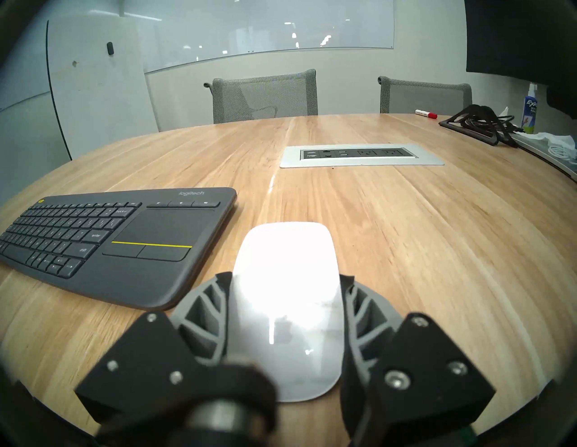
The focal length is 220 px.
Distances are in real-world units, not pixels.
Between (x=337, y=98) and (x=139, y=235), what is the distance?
255.4 centimetres

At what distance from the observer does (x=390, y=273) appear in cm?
13.7

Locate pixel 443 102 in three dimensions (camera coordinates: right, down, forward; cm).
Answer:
(68.5, -50.2, 82.9)

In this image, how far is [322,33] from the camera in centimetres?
192.3

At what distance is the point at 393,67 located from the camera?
2.020 m

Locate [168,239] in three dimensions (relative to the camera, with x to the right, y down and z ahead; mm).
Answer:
(-88, 16, 160)

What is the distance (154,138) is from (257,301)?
0.797m

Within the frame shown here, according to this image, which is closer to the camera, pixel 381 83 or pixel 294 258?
pixel 294 258

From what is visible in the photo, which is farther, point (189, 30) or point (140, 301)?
point (189, 30)

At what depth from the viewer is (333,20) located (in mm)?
1840

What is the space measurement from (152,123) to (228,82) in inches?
80.50

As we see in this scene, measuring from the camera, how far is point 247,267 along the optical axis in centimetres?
11.0

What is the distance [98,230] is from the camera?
17.6 cm

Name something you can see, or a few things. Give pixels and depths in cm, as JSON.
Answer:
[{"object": "dark grey keyboard", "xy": [124, 240], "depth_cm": 16.3}, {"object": "glossy white mouse", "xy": [286, 299], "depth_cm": 9.5}]

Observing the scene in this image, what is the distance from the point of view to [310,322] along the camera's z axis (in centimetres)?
8.9

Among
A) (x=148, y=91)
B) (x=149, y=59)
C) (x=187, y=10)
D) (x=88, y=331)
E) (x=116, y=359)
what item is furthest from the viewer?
(x=148, y=91)

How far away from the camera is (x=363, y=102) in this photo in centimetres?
225.0

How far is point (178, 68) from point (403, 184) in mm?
2854
